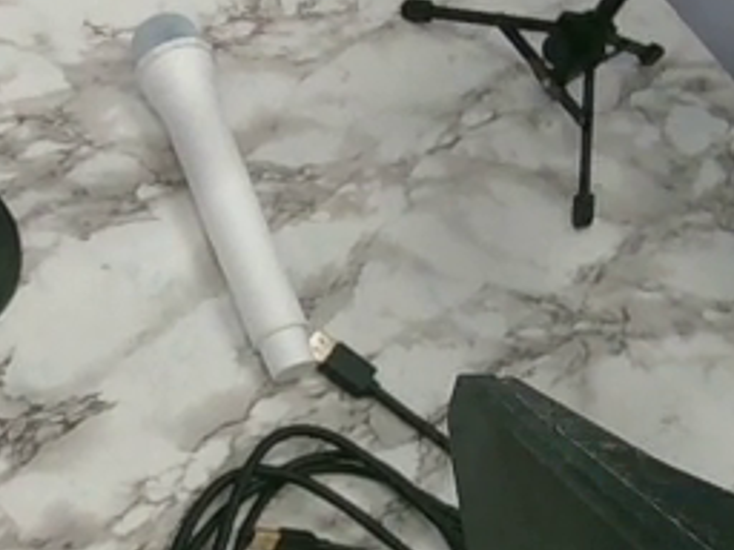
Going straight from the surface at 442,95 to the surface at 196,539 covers 36.5 cm.
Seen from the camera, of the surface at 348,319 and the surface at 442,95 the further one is the surface at 442,95.
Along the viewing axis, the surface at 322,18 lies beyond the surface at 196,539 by 24.1 cm.
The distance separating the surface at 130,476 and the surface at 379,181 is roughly 25.8 cm.
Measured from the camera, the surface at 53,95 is 64.6 cm away.
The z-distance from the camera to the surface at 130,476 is 53.7 cm.
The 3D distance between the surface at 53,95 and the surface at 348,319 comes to 21.8 cm.
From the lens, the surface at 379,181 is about 70.3 cm away.
